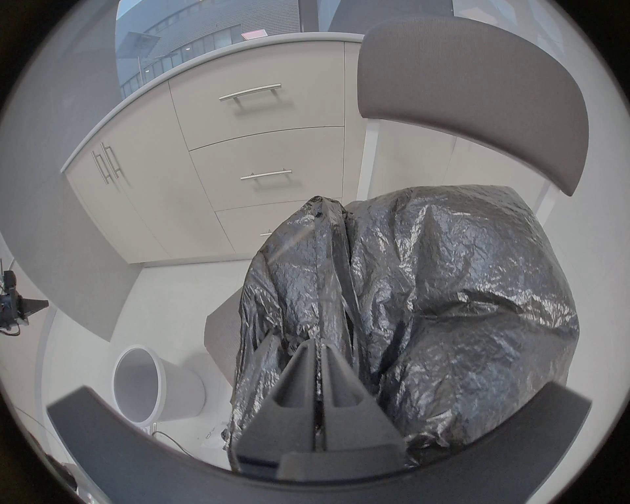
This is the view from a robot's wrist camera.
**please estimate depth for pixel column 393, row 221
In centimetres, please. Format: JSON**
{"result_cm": 20.0}

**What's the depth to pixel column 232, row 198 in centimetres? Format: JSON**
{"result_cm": 51.5}

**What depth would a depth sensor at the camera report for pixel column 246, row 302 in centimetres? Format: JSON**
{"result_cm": 14.6}

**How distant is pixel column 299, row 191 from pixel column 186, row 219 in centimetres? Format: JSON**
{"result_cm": 45.1}

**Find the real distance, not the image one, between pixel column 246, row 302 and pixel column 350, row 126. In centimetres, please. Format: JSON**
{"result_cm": 47.0}

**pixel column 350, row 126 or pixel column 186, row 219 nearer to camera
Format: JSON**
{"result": "pixel column 350, row 126"}

